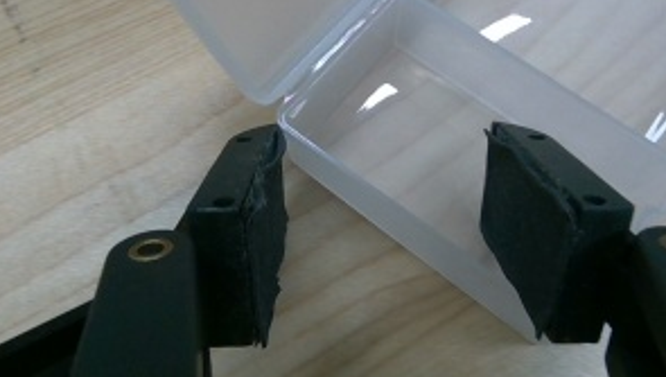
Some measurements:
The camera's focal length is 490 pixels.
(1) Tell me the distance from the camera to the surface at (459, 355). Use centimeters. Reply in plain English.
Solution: The estimated depth of the surface at (459, 355) from the camera is 9.9 cm.
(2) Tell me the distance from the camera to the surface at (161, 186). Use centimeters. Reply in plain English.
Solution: The estimated depth of the surface at (161, 186) from the camera is 11.1 cm.
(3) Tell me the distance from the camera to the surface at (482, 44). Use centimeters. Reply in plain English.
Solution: The estimated depth of the surface at (482, 44) from the camera is 11.4 cm.
